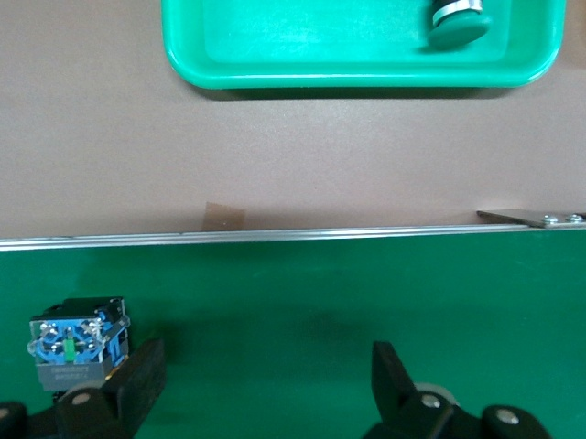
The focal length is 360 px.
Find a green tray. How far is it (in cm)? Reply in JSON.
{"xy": [222, 43], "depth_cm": 24.2}
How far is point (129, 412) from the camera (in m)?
0.118
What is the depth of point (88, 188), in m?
0.257
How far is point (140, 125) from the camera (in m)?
0.251
